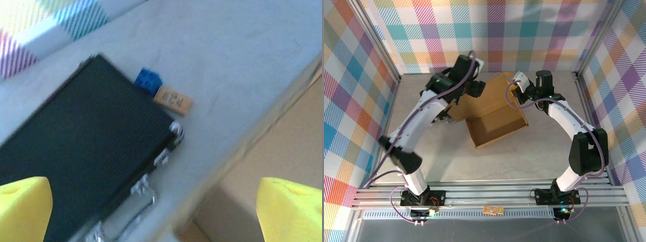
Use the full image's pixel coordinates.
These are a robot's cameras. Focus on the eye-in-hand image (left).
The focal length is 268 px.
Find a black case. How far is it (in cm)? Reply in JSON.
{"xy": [75, 145], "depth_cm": 40.1}
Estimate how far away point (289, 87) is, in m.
0.419
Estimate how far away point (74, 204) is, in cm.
36.9
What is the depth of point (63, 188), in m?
0.381
